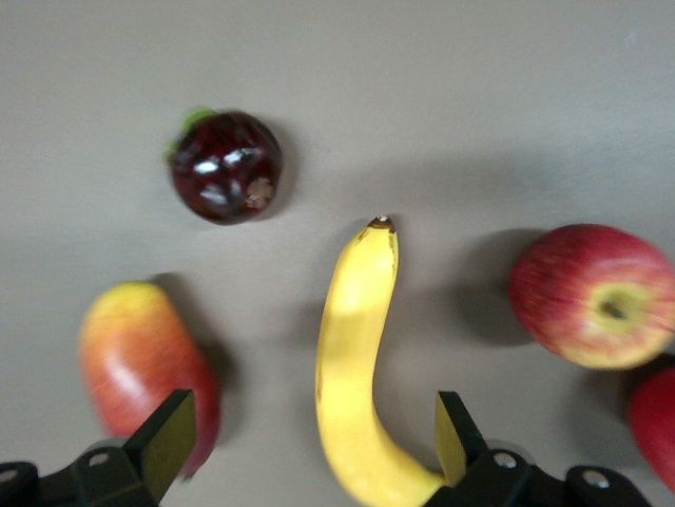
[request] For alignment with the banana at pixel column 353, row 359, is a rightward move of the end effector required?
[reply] yep
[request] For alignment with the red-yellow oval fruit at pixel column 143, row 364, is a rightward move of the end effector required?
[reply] nope
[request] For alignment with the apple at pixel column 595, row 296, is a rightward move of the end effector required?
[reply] yep
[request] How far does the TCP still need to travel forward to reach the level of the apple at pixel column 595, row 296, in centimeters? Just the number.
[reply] 2.8
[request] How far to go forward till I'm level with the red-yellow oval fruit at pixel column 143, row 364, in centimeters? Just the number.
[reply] 5.6
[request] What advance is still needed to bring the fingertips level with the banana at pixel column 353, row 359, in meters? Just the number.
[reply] 0.064
